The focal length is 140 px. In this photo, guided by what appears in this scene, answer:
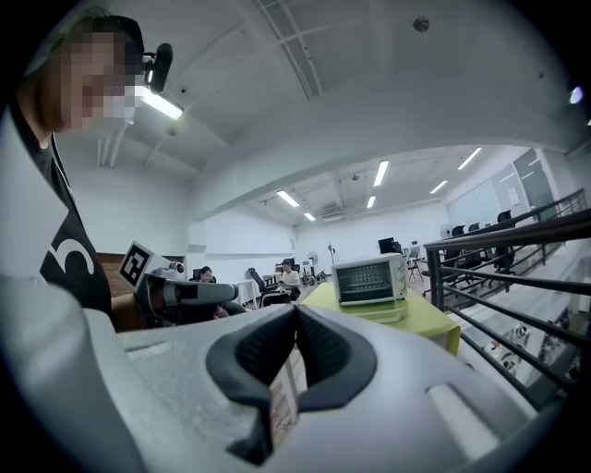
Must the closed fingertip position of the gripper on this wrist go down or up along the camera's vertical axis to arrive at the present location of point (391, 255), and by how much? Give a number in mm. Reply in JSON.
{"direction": "down", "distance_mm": 57}

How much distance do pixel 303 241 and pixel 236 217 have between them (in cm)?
346.8

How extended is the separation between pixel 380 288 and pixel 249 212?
169.93 inches

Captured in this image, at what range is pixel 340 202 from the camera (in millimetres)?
5738

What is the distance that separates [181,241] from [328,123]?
3.24m

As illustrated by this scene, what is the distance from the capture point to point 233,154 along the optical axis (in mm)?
2128

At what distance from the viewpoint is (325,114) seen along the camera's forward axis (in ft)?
5.13

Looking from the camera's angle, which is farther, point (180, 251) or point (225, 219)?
point (225, 219)

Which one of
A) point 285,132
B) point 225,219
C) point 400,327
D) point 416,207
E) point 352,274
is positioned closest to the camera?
point 400,327

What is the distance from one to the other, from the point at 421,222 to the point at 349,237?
11.121ft

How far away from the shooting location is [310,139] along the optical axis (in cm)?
162.4

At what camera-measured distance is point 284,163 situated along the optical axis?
1735 millimetres

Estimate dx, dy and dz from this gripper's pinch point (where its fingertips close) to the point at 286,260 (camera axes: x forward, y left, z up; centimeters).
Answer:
(269.1, 19.7, -45.7)

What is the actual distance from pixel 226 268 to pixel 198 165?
2.49 meters

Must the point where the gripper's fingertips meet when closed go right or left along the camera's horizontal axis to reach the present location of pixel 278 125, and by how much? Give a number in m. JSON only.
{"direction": "left", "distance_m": 0.279}

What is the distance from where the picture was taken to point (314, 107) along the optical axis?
1621 millimetres

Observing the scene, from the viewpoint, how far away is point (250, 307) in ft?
10.98

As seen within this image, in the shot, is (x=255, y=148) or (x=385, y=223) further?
(x=385, y=223)

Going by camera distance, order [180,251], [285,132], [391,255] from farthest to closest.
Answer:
[180,251] > [285,132] > [391,255]

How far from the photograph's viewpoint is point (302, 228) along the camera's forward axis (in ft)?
21.44

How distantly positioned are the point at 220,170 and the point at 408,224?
6.93 m

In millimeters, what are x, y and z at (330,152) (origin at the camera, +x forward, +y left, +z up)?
(1519, -405, 1011)

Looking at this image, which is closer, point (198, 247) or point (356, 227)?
point (198, 247)

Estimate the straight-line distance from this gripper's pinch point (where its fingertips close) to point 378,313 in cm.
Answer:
60.9

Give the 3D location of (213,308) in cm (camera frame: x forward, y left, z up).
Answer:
(19.0, 13.3, -11.6)

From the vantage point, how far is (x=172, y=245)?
2.10 metres

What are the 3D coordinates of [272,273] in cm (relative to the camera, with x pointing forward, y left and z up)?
(497.3, 87.8, -139.7)
